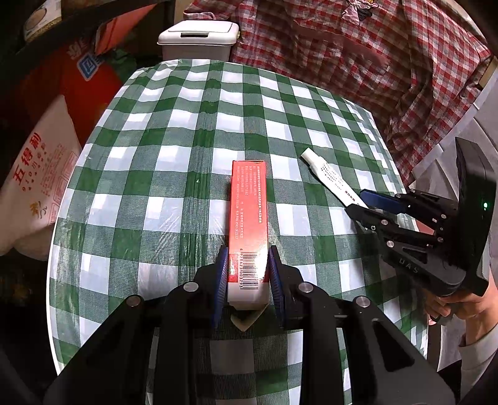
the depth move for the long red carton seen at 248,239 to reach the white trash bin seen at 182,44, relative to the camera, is farther
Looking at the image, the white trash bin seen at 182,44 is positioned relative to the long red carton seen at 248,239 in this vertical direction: up.
